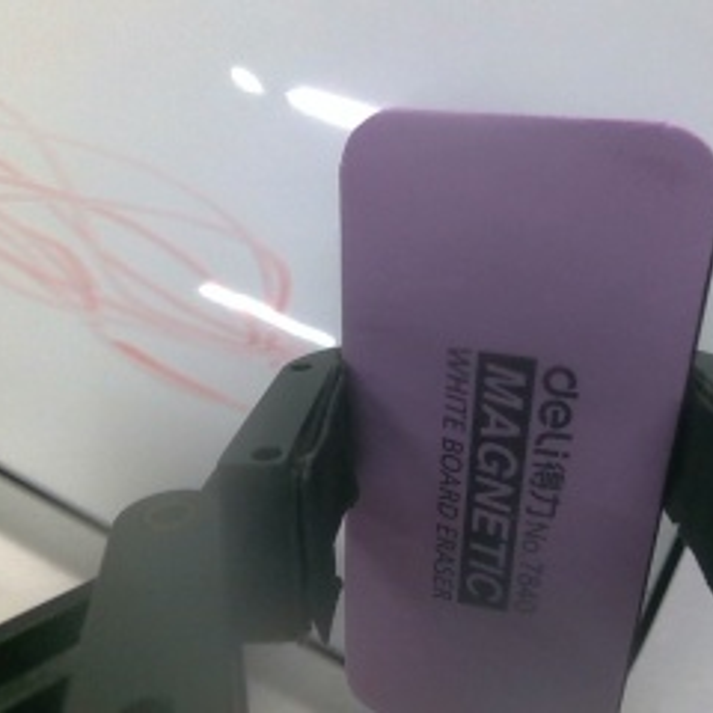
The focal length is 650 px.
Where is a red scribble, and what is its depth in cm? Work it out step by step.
Pixel: (87, 251)
Edge pixels: (19, 291), (89, 143)
Span in pixels = sqrt((89 - 19)^2 + (291 - 143)^2) = 164 px
True span ≈ 4.6 cm
Depth = focal length * true span / span in pixels = 650 * 4.6 / 164 = 18.2 cm
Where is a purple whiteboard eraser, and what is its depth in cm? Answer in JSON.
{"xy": [533, 224], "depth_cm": 7.9}
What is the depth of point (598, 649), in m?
0.092
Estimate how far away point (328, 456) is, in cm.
7.9
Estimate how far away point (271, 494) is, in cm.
6.9
